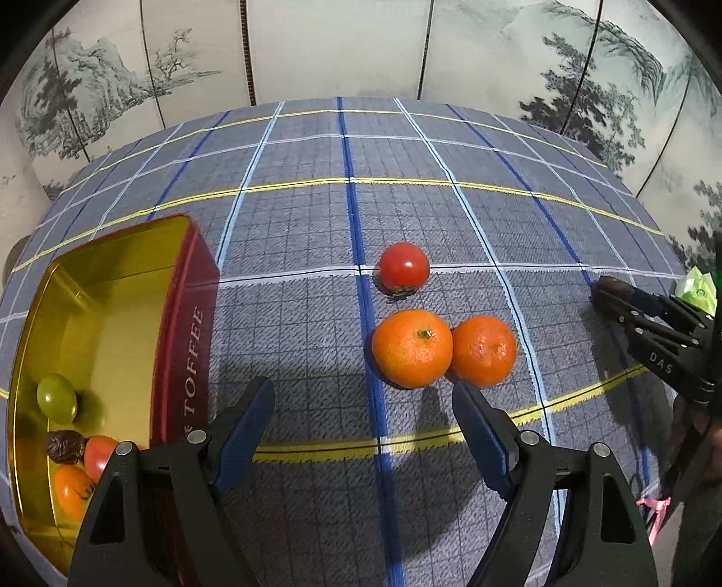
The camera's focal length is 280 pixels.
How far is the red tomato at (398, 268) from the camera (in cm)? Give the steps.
Real span ≈ 3.1 cm
Opposite edges: (378, 259), (425, 282)
Span in pixels = √((425 − 378)² + (282 − 259)²) = 52 px
Distance = focal length × real span / span in pixels = 280 × 3.1 / 52 = 16.7 cm
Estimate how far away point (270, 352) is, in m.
0.149
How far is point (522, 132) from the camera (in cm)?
39.3
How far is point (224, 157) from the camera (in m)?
0.268
